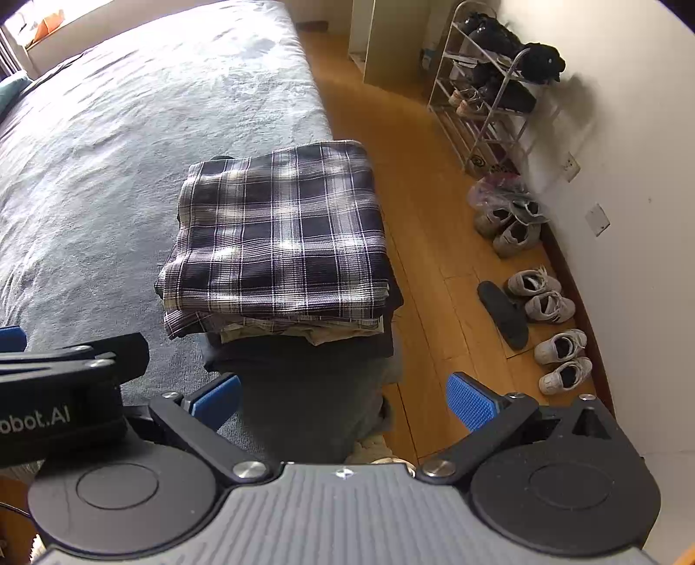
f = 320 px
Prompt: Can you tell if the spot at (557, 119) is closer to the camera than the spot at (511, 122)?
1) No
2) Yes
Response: 2)

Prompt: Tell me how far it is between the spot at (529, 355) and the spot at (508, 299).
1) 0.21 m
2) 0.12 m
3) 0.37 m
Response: 1)

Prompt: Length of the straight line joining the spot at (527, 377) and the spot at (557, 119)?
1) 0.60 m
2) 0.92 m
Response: 2)

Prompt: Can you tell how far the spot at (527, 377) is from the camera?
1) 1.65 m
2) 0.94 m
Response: 2)

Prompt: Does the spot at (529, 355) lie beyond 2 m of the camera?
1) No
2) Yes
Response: 1)

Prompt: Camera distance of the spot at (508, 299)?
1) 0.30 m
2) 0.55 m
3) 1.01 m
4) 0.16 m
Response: 3)

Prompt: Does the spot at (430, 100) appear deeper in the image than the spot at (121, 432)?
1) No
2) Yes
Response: 2)

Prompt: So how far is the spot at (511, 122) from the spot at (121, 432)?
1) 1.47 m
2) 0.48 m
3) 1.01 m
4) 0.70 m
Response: 1)

